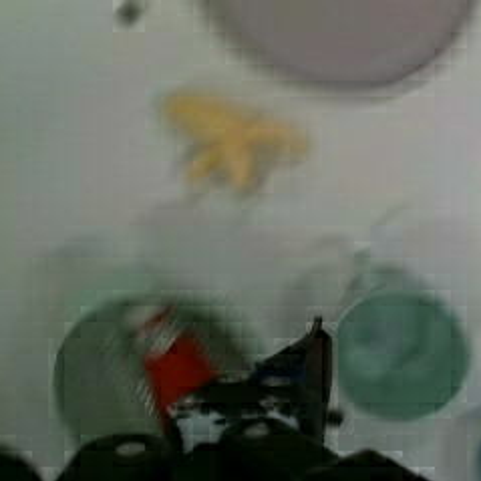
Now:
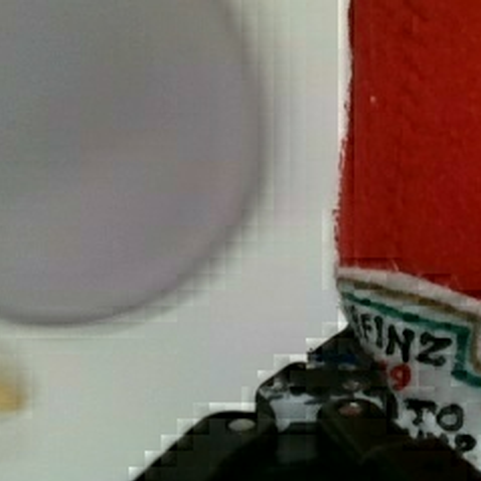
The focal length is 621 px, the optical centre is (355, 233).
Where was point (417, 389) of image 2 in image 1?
out of view
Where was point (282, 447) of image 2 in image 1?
on the gripper
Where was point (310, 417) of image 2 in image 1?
on the gripper
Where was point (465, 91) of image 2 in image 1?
out of view
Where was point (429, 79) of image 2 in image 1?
out of view
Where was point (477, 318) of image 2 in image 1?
out of view
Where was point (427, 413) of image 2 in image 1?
out of view
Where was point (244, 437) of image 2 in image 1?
on the gripper
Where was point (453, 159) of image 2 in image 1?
out of view
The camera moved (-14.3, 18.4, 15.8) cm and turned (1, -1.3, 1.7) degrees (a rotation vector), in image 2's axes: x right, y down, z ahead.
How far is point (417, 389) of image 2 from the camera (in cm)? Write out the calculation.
Match in image 1: out of view, so can't triangulate
Depth by eye ~ 13.7 cm
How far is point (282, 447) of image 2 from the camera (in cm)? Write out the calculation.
Match in image 1: it moves with the camera, so can't triangulate
Depth by eye ~ 10.6 cm
